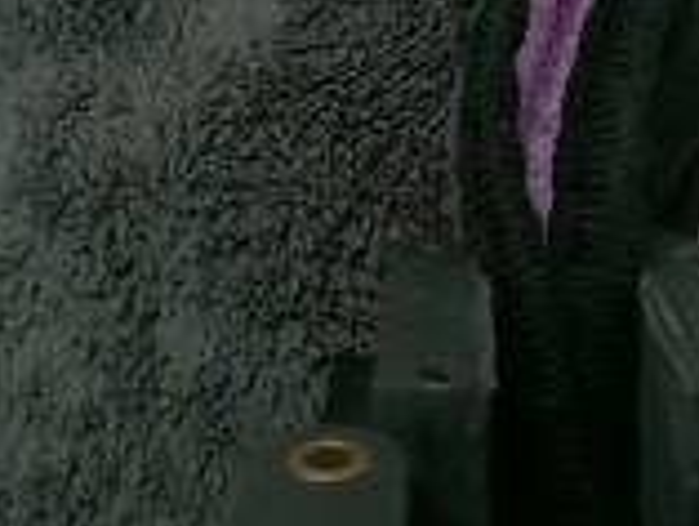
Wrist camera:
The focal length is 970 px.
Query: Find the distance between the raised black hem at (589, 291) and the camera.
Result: The camera is 0.088 m from the raised black hem at (589, 291).
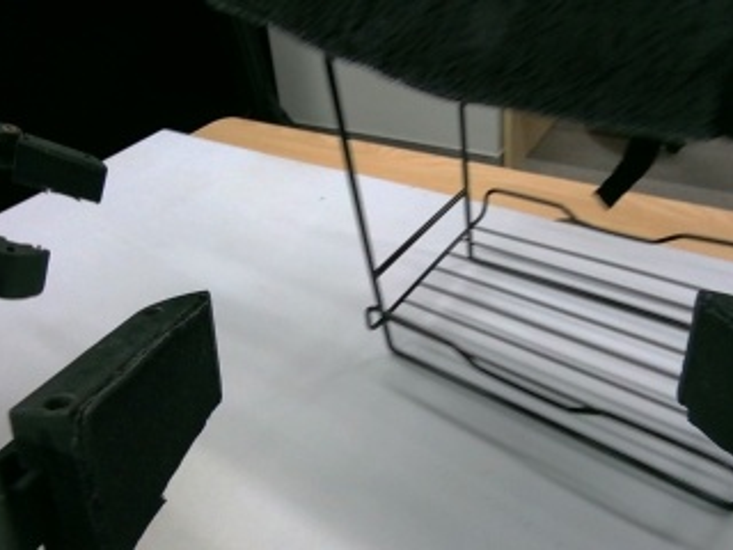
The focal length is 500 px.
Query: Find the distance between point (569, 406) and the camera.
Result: The camera is 0.266 m from point (569, 406).
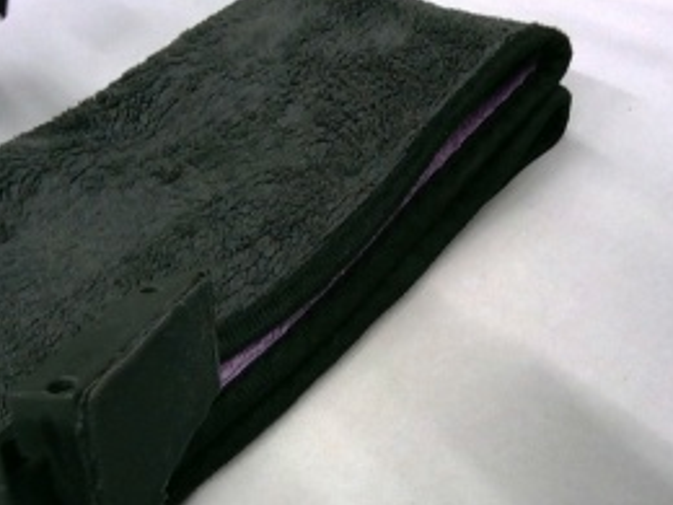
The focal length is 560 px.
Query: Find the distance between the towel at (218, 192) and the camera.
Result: The camera is 0.176 m from the towel at (218, 192).
